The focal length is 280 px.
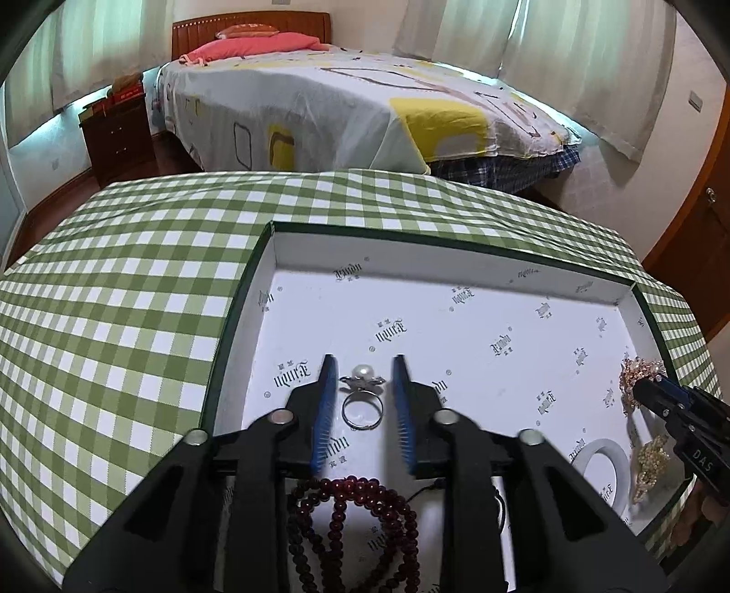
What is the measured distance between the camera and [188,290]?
0.155 m

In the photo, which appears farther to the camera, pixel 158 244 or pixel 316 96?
pixel 316 96

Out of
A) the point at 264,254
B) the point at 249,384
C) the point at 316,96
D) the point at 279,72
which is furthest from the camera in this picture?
the point at 279,72

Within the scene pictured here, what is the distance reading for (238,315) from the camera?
0.117 metres

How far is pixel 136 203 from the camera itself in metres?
0.241

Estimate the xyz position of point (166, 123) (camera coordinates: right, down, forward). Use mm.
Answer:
(-1127, -973, 1071)

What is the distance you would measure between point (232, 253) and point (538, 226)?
1.140ft

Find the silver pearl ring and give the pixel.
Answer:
(362, 402)

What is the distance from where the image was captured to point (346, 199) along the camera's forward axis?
0.245 m

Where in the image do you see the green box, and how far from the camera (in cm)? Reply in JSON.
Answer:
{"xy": [237, 300], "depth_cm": 11.9}

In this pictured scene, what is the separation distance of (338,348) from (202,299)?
90 mm

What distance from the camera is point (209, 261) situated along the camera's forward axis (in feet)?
0.566

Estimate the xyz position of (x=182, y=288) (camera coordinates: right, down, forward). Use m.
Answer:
(-0.119, -0.004, 0.156)

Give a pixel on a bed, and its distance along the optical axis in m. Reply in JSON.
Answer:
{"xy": [342, 105], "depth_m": 0.301}

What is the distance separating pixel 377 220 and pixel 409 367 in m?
0.125

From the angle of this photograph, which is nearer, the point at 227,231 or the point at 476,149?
the point at 227,231

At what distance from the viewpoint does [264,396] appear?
0.406ft

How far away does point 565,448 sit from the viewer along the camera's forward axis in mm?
118

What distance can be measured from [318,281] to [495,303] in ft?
0.397

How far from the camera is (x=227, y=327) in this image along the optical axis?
4.29 inches
